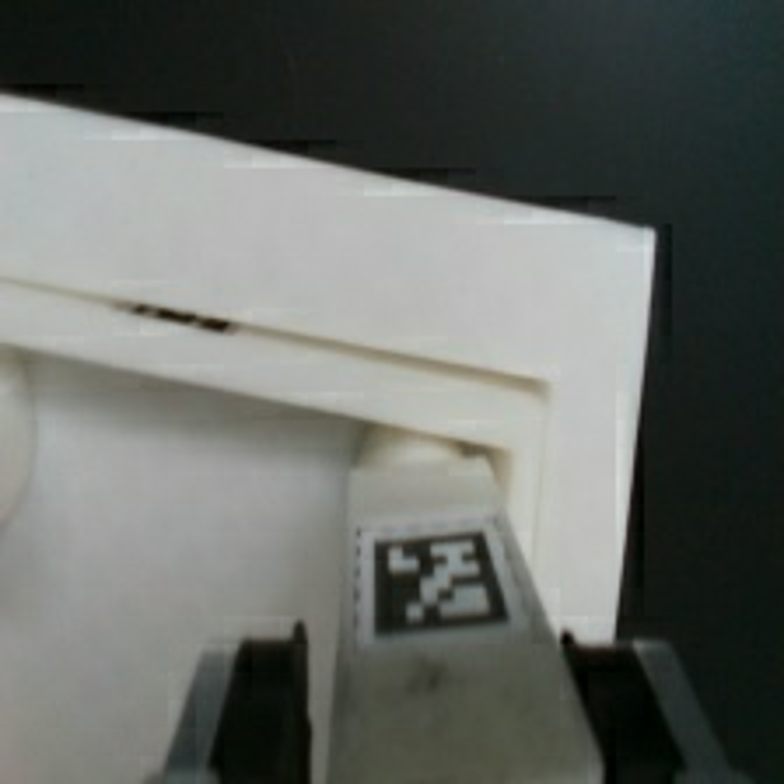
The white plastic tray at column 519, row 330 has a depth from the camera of 119 millimeters.
